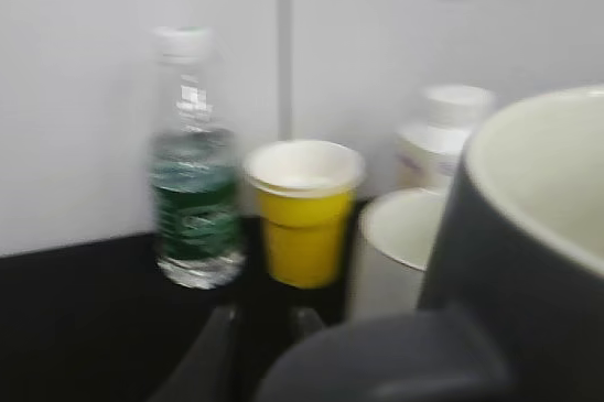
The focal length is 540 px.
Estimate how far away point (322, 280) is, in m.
0.353
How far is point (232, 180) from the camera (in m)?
0.344
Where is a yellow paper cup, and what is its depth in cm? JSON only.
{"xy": [311, 230], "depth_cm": 33.3}
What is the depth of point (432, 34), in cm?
41.2
